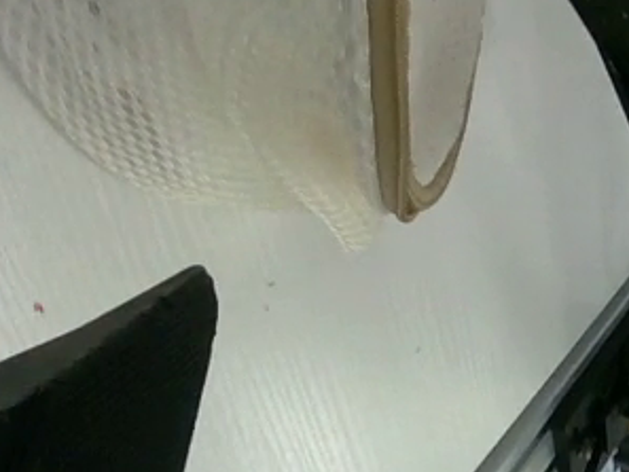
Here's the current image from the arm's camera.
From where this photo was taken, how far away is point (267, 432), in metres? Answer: 0.309 metres.
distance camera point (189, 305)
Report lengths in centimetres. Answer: 14.0 centimetres.
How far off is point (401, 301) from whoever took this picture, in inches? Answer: 13.9 inches.
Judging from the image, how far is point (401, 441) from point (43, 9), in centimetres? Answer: 23.9 centimetres.
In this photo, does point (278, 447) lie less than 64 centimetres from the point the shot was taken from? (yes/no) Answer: Yes.
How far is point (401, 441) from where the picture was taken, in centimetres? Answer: 37.2 centimetres.
